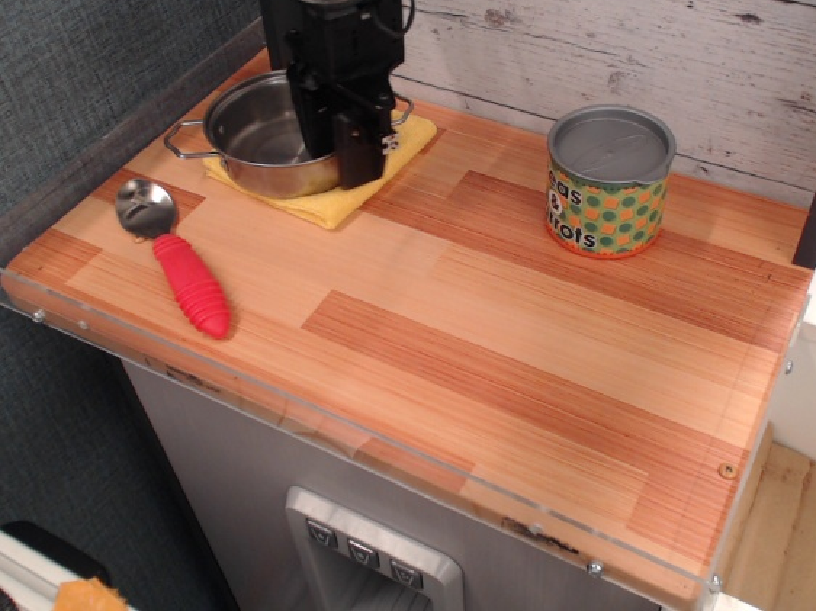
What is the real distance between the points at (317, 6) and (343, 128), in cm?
6.2
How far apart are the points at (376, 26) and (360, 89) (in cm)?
3.6
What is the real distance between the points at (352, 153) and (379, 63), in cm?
5.1
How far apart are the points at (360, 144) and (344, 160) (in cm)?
1.4
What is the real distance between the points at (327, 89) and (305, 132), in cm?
3.3
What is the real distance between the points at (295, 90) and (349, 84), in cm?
5.4
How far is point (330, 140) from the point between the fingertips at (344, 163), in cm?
2.0
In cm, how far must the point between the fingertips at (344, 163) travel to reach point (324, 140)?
2.0
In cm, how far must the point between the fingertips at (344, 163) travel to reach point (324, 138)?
2.1
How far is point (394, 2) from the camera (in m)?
0.46
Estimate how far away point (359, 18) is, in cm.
44.8
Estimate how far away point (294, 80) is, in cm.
49.0
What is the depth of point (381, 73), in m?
0.46
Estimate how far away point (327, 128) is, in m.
0.51
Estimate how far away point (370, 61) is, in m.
0.47
